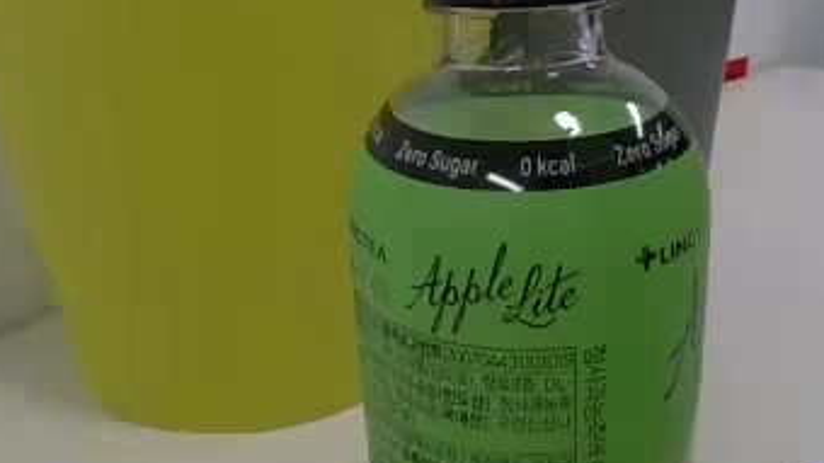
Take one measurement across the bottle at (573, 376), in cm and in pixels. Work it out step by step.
Actual span ≈ 5.9 cm
Opposite edges: (362, 376), (699, 376)
Apparent span = 699 - 362 = 337 px
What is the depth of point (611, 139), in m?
0.14
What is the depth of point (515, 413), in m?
0.15
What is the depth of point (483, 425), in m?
0.15
